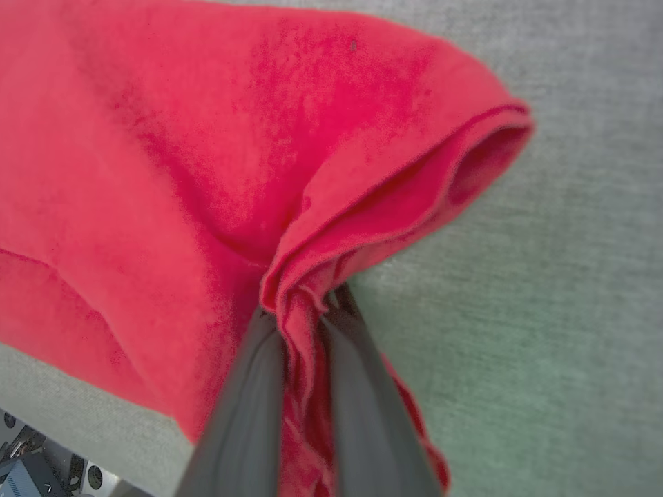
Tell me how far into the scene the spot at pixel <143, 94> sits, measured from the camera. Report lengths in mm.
approx. 106 mm
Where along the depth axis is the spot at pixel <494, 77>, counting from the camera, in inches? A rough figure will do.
approx. 3 in
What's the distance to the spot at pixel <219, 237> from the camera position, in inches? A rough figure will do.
approx. 4 in
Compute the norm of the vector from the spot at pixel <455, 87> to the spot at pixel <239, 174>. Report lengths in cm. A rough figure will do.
approx. 6 cm
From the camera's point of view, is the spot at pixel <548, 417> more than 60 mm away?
yes
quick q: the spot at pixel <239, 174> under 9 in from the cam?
yes
